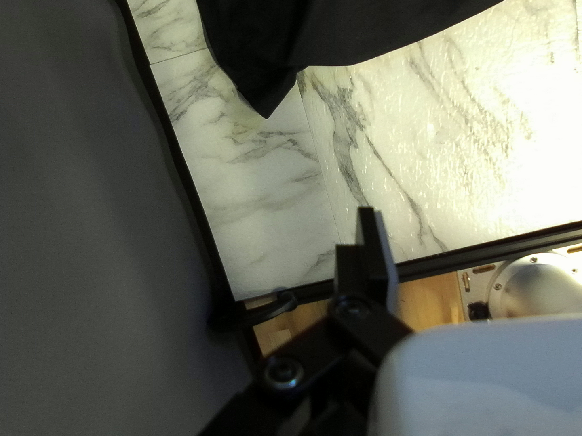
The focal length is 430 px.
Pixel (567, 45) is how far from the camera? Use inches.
18.4 inches.
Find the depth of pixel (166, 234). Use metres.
0.506 metres.
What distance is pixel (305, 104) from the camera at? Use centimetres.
51.2 centimetres.
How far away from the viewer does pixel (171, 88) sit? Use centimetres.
51.9 centimetres.
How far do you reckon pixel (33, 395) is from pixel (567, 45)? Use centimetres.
58.4 centimetres.
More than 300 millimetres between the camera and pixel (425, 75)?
Yep.
